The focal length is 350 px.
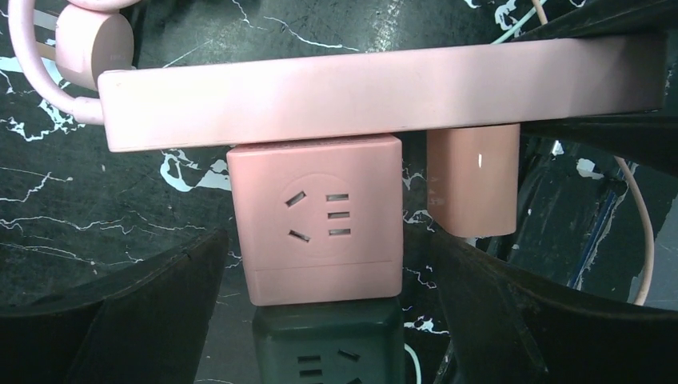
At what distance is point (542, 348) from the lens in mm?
70

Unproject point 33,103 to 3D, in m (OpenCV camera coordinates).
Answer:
(-0.149, -0.046, 0.171)

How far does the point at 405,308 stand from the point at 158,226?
0.545 ft

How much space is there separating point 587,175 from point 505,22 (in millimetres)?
126

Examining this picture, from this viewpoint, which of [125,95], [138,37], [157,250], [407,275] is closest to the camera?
[125,95]

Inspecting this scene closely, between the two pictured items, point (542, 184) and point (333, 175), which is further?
point (542, 184)

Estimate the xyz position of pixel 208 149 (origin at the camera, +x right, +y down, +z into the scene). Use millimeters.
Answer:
(-69, -25, 191)

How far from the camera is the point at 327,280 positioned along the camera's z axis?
0.13 m

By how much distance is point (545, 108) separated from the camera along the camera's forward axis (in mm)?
118

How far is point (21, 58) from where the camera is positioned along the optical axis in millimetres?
128

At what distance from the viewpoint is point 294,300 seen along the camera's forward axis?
12.8 cm

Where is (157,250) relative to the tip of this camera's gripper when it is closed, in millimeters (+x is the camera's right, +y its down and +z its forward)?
(-98, 14, 48)

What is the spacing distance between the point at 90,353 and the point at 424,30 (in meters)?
0.21

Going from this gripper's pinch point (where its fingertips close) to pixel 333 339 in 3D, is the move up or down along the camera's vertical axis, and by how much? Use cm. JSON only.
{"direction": "down", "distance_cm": 3.4}

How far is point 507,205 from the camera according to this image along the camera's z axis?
0.13m

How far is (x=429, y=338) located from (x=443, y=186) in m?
0.16

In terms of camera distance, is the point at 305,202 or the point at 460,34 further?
the point at 460,34

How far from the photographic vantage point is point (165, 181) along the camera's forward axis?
0.625 ft

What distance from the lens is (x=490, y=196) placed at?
12.6cm

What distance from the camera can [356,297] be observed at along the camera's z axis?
12.9 centimetres

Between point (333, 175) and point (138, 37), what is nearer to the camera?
point (333, 175)

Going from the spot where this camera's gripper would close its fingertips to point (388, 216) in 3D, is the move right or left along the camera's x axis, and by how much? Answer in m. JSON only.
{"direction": "right", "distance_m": 0.022}

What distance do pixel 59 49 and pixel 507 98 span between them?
0.17 meters

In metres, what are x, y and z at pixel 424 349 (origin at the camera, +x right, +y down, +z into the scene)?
(0.066, 0.111, 0.248)

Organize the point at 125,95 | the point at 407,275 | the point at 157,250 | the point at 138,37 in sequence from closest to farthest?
the point at 125,95 → the point at 138,37 → the point at 157,250 → the point at 407,275

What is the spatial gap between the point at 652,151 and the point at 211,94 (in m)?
0.14

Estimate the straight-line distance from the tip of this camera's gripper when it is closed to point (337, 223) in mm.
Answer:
29
